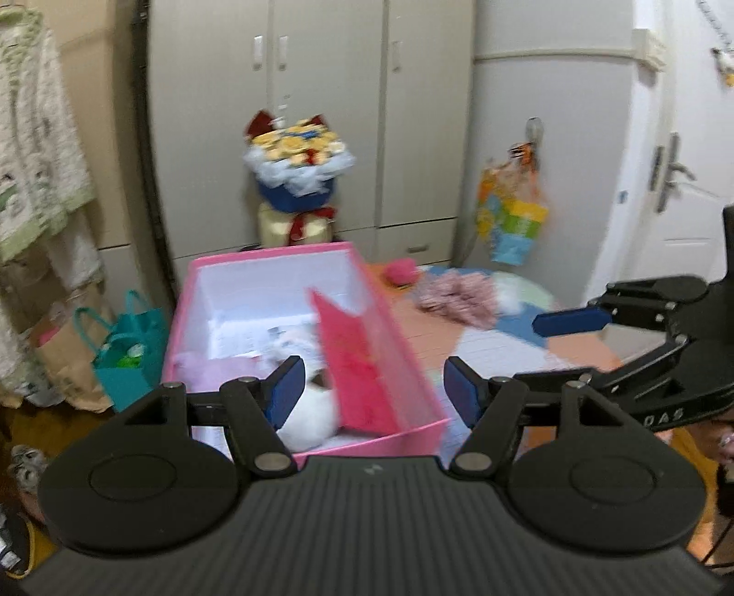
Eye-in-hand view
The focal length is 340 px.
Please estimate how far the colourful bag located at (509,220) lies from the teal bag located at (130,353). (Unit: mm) About 1153 millimetres
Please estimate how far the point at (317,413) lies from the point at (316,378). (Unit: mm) About 32 millimetres
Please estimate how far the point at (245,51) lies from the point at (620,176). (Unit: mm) About 1011 millimetres
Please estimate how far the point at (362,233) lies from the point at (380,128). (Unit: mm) About 365 millimetres
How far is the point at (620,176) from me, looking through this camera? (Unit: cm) About 61.2 centimetres
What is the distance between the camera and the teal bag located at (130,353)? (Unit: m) About 0.827 metres
